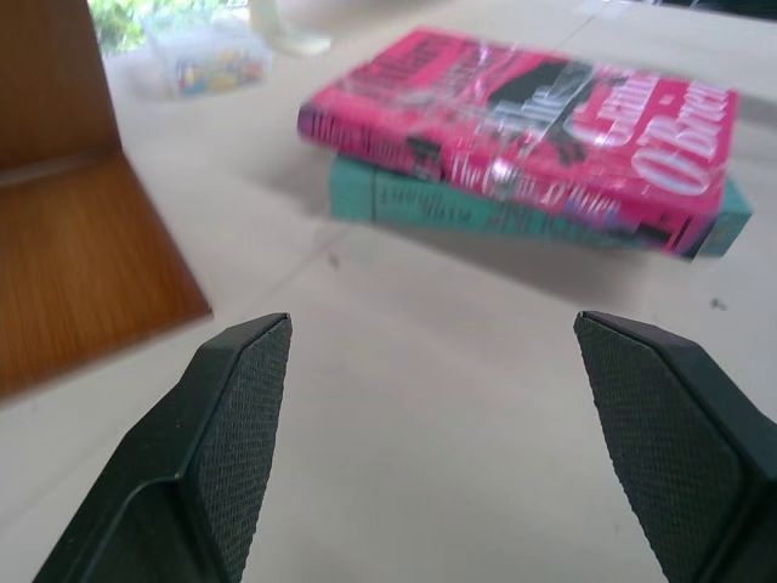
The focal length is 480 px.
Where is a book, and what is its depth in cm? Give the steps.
Location: (613, 148)
Edge pixels: (321, 88), (724, 176)
Size in the image = √((724 - 321)² + (176 - 88)²) = 412 px
Actual size ≈ 22.5 cm
Distance = focal length × actual size / size in the image = 480 × 22.5 / 412 = 26.2 cm
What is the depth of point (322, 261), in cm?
27.5
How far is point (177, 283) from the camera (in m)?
0.252
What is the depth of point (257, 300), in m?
0.254
